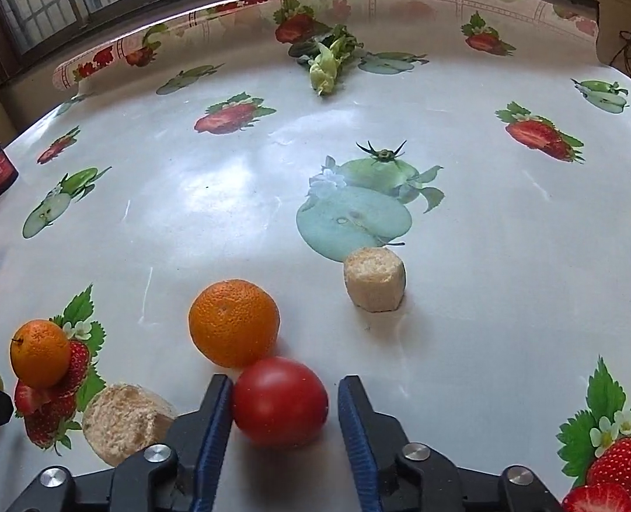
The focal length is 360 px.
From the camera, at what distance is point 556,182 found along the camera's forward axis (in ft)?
0.649

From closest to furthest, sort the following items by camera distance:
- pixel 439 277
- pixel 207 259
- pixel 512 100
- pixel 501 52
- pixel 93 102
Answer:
pixel 439 277, pixel 207 259, pixel 512 100, pixel 501 52, pixel 93 102

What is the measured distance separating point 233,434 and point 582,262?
18.9cm

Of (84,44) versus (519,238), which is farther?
(84,44)

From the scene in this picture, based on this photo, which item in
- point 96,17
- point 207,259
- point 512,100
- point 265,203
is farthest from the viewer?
point 96,17

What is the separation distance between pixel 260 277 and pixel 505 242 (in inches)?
4.99

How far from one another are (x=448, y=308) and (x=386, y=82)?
10.14 inches

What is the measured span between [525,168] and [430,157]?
6.8 centimetres

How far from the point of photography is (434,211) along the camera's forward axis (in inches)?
7.42

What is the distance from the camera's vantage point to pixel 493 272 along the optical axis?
6.19 inches

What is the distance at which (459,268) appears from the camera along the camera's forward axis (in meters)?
0.161

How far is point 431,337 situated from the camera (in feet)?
0.457

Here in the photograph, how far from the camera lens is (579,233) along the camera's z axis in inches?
6.58

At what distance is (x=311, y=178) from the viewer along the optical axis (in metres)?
0.220

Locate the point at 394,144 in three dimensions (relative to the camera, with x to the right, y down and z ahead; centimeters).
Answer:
(5.5, -7.8, 23.8)

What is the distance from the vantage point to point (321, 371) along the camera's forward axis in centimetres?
13.5

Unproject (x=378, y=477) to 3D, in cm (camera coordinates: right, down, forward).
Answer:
(1.5, 5.0, 7.0)

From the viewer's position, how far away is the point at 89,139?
0.355 metres

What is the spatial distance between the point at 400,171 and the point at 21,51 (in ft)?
7.674

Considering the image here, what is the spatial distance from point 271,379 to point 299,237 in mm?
92

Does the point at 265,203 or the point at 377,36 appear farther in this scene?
the point at 377,36

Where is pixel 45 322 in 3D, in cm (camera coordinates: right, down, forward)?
(-13.5, 3.0, 14.0)

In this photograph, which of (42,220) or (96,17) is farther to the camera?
(96,17)
